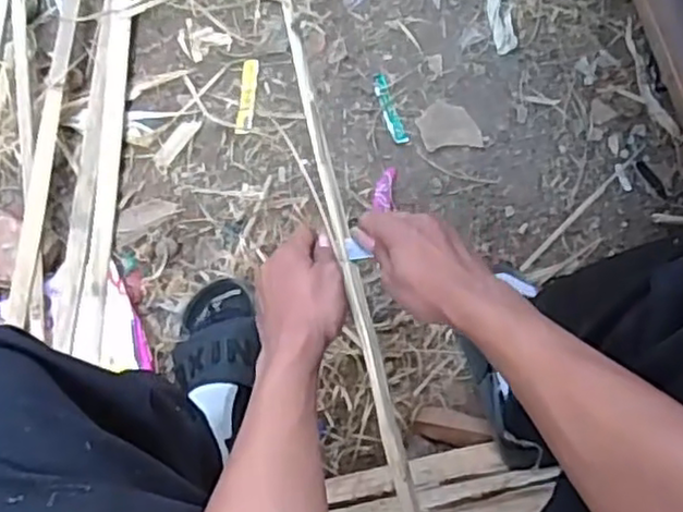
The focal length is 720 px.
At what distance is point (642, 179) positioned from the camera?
2.788 feet

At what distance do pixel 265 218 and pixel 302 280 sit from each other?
1.025 ft

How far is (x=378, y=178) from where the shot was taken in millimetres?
864

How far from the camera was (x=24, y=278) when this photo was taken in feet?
2.65

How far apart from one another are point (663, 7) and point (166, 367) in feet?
2.09

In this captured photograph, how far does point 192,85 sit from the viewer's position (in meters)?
0.87

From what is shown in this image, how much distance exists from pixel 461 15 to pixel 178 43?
0.35 meters

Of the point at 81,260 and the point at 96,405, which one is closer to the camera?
the point at 96,405

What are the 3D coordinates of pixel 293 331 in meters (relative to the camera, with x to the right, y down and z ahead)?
(-0.033, 0.052, 0.512)

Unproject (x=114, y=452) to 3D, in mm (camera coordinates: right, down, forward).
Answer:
(-113, 98, 377)

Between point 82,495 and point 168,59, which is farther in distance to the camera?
point 168,59

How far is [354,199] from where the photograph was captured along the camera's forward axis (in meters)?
0.86

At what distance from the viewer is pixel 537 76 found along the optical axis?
872mm

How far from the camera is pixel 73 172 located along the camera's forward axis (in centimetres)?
86.8

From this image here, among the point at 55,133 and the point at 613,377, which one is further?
the point at 55,133

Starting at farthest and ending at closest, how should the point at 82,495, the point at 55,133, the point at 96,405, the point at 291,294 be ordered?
the point at 55,133 > the point at 291,294 > the point at 96,405 > the point at 82,495

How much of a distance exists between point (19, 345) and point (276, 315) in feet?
0.66

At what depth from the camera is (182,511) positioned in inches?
15.64

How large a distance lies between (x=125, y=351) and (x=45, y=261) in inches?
5.39

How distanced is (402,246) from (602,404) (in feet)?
0.72

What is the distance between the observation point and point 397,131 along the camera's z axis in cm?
87.1

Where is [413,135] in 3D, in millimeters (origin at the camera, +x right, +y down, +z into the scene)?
(88, -147, 869)

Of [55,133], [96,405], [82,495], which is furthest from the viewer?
[55,133]
